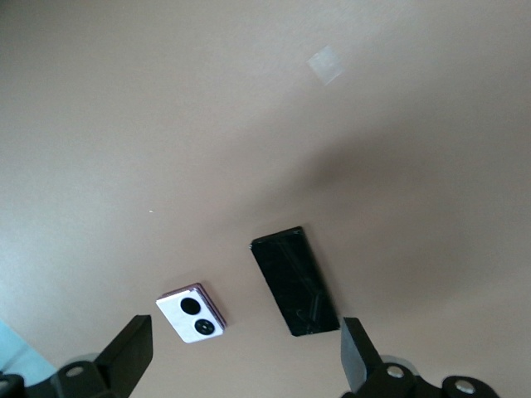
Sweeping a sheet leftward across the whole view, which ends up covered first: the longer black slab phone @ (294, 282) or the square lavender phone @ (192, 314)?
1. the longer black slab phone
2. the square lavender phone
1
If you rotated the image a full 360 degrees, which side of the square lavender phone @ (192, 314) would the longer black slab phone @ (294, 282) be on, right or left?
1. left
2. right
2
